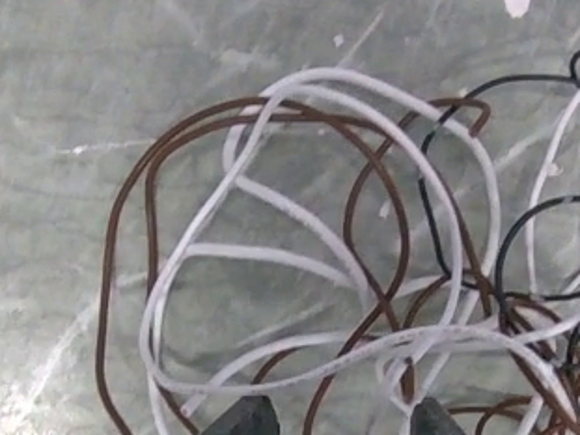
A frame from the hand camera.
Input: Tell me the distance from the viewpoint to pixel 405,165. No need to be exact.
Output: 0.20 m
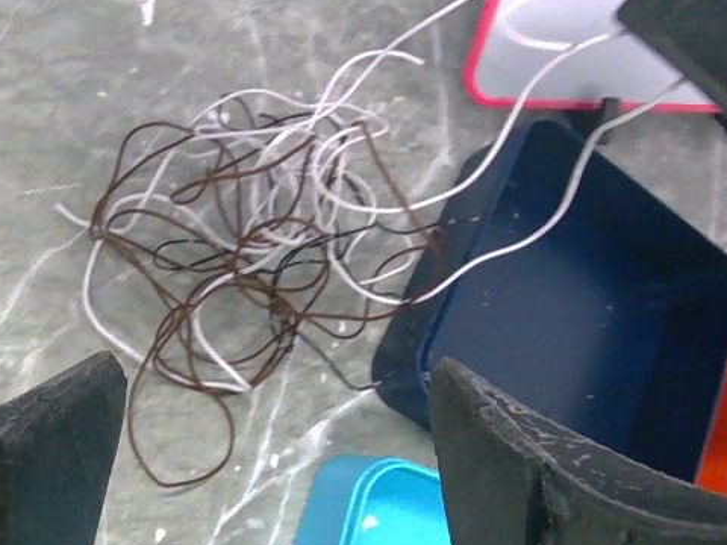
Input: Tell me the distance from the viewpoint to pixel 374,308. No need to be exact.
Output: 0.38 m
